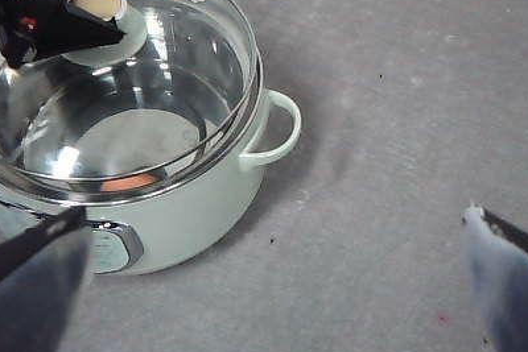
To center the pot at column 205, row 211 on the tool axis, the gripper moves 57 millimeters left and 172 millimeters down.
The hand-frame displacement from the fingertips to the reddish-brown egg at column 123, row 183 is 107 millimeters left, 127 millimeters down and 247 millimeters forward.
